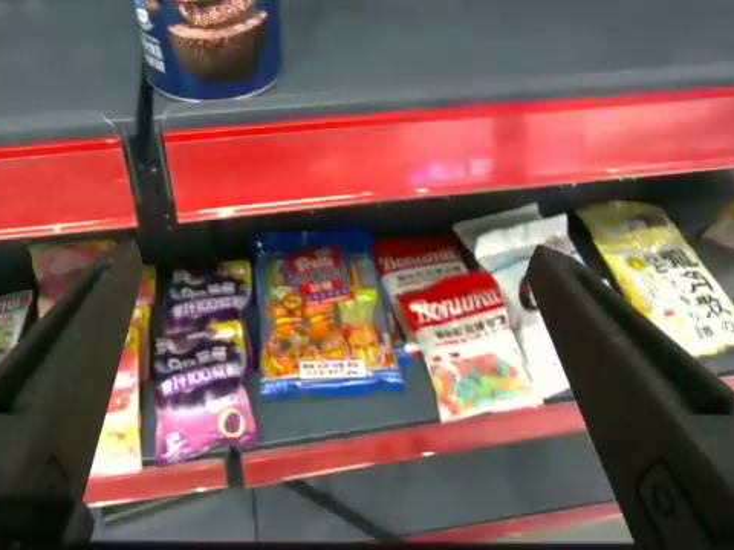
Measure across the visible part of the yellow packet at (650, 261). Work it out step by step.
Actual size ≈ 25.7 cm
Endpoints: (606, 203), (719, 352)
Apparent size = sqrt((719 - 606)^2 + (352 - 203)^2) = 187 px
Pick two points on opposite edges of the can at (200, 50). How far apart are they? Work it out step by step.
Actual size ≈ 5.9 cm
Endpoints: (144, 50), (280, 50)
Apparent size = 280 - 144 = 136 px
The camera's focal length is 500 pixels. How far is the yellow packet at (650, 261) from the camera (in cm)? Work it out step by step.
Distance from the camera = focal length * actual size / apparent size = 500 * 25.7 / 187 = 68.7 cm
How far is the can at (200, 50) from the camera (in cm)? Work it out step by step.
Distance from the camera = focal length * actual size / apparent size = 500 * 5.9 / 136 = 21.7 cm
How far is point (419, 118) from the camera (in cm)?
22.3
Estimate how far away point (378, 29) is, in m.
0.265
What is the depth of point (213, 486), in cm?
55.0
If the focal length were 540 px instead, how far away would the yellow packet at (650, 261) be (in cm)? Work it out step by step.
Distance from the camera = focal length * actual size / apparent size = 540 * 25.7 / 187 = 74.2 cm
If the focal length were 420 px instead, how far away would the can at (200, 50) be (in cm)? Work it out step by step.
Distance from the camera = focal length * actual size / apparent size = 420 * 5.9 / 136 = 18.2 cm
